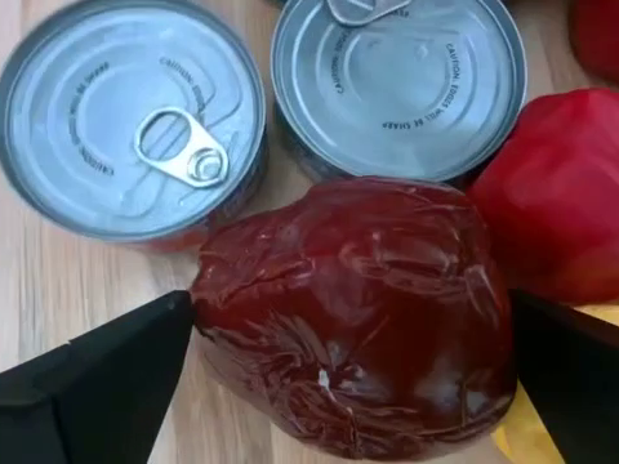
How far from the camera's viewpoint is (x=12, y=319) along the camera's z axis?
151 mm

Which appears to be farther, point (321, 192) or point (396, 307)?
point (321, 192)

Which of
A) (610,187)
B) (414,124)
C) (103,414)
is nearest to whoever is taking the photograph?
(103,414)

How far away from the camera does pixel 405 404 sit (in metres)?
0.084

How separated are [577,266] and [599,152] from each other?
0.099 ft

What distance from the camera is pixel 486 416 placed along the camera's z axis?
8.8 centimetres

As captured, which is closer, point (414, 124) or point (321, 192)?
point (321, 192)

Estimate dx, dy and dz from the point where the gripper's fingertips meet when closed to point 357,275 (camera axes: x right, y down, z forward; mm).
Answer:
(-1, -11, -24)

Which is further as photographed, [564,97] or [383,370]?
[564,97]

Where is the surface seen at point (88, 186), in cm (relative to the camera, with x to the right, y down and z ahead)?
(-6.9, -1.4, 13.0)

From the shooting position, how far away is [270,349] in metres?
0.093

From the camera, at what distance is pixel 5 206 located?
158 mm

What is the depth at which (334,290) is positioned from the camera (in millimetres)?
86

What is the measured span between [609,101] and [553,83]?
2.90 inches

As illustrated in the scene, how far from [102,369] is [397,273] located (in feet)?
0.184

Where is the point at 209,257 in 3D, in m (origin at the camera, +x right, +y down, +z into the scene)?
(-0.026, 0.007, 0.109)

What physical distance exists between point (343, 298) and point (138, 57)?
0.358 ft

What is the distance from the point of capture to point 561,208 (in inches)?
4.21

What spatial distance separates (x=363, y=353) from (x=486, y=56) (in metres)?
0.114

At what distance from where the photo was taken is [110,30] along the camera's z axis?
0.461 feet

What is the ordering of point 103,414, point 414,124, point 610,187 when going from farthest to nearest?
point 414,124, point 610,187, point 103,414

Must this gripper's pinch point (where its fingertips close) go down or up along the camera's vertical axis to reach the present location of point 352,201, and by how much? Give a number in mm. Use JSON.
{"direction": "up", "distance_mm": 27}

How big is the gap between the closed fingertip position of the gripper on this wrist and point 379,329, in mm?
25

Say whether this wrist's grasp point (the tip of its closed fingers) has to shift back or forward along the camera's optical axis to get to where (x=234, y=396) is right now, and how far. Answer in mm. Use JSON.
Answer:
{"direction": "forward", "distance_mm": 39}

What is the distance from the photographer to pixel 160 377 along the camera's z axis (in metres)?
0.088

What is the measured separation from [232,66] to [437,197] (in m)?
0.083

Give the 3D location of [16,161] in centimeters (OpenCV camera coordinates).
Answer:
(-9.1, -2.2, 12.9)
